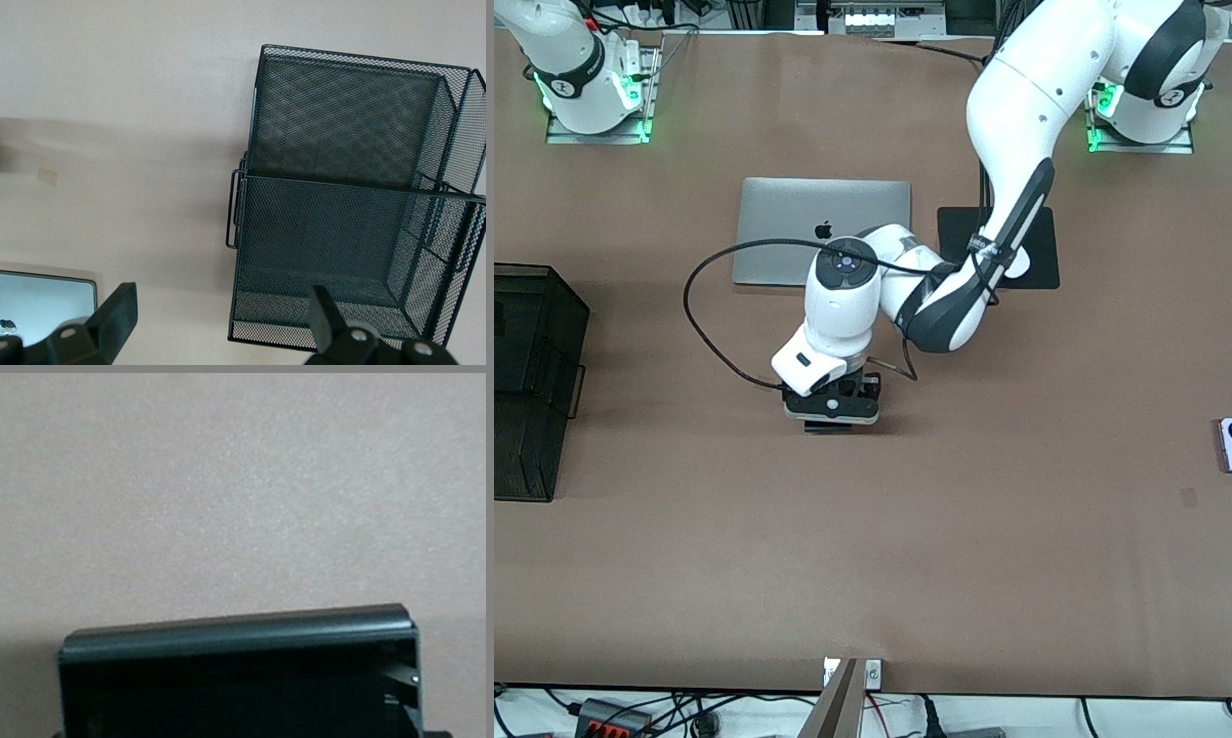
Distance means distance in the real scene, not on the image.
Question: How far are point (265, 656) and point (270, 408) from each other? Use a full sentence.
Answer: The straight-line distance between point (265, 656) and point (270, 408) is 8.4 cm.

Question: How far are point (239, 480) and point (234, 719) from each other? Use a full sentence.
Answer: The straight-line distance between point (239, 480) and point (234, 719) is 7.6 cm.

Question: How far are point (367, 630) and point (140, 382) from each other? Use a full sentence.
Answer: The straight-line distance between point (367, 630) and point (140, 382) is 10.2 cm.

